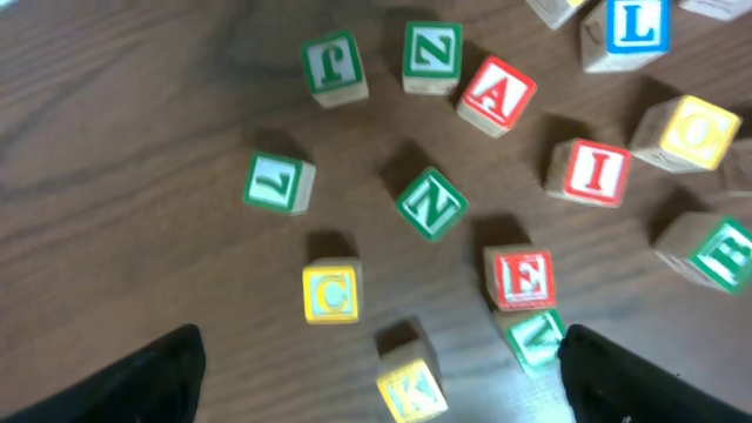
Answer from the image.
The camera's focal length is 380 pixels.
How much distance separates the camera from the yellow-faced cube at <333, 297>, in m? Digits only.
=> 0.211
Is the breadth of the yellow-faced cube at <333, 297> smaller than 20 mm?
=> No
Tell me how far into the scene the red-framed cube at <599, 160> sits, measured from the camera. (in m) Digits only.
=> 0.196
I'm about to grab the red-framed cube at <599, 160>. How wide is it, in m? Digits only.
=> 0.030
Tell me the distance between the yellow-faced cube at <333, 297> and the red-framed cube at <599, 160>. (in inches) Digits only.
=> 6.2
